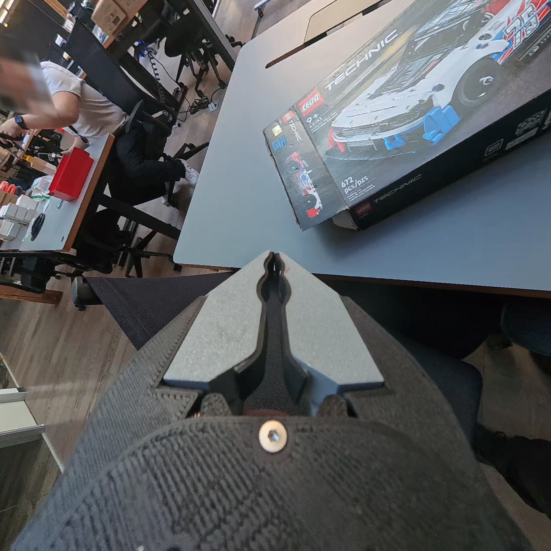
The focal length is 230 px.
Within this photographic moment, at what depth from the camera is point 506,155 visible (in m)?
0.288

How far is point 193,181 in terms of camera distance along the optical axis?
1.922m

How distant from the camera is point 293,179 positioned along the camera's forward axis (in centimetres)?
36.8

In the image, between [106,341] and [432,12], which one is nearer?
[432,12]

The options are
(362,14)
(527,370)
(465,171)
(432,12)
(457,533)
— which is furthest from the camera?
(527,370)

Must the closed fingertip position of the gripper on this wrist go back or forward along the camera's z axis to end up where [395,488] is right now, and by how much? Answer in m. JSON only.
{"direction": "back", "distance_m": 0.109}

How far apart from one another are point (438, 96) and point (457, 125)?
2.19 inches

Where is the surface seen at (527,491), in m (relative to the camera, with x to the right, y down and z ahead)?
(0.588, 0.504, 0.540)

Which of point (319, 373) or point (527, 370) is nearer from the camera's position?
point (319, 373)

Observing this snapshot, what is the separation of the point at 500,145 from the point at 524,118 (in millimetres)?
30

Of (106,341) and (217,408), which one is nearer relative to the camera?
(217,408)

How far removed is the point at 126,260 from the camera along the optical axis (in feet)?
8.259

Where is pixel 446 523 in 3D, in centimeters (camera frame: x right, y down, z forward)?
(2.9, 4.2, 3.9)

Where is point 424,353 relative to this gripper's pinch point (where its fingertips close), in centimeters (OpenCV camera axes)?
(21.0, 12.6, 17.5)

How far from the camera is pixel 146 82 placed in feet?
8.474

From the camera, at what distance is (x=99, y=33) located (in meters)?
1.909

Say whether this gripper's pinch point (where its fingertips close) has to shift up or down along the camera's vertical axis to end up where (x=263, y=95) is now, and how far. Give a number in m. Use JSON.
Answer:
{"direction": "up", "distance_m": 0.464}

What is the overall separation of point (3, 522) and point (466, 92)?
179.71 inches

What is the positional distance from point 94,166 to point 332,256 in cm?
162.6

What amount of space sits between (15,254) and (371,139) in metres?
1.863

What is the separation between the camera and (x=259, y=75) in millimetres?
657

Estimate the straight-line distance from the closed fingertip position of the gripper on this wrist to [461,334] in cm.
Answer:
37.8

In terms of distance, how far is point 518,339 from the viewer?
1.053 ft

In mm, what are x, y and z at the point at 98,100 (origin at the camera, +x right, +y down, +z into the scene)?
(-1159, -1142, 1509)

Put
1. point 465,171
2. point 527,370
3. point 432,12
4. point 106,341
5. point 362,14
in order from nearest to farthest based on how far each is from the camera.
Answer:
point 465,171 < point 432,12 < point 362,14 < point 527,370 < point 106,341

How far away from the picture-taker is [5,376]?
3.669 meters

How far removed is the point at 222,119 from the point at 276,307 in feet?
2.109
